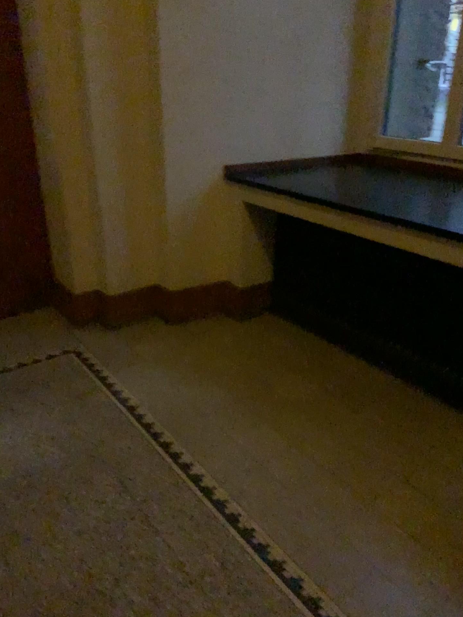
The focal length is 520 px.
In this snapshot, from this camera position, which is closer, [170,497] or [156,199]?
[170,497]

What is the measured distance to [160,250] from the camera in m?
3.22

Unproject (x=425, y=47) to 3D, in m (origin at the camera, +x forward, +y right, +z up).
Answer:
(3.44, 1.29, 1.75)

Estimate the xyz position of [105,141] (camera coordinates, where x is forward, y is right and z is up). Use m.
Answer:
(2.83, -0.69, 0.92)

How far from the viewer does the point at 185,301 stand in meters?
3.32

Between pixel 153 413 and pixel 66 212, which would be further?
pixel 66 212

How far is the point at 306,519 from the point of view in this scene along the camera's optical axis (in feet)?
6.09

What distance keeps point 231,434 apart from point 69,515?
0.74m

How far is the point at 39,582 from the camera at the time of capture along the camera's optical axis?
5.34 ft

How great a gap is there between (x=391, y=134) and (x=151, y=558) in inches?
125

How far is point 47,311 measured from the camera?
340 centimetres

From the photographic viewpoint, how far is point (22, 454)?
215 cm

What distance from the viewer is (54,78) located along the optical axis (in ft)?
8.95

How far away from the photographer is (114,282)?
3.18 m

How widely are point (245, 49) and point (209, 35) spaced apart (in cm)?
24

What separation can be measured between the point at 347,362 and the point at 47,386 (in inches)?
62.7

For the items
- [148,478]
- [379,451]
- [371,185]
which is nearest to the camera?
[148,478]

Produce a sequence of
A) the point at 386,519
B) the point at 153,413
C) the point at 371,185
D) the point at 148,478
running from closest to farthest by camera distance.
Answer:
the point at 386,519, the point at 148,478, the point at 153,413, the point at 371,185

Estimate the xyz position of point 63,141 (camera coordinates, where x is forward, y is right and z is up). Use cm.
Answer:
(285, -93, 92)

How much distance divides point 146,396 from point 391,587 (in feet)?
4.51

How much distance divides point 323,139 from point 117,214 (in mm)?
1437

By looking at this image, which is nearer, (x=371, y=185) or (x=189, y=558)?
(x=189, y=558)

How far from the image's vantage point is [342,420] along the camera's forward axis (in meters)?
2.39
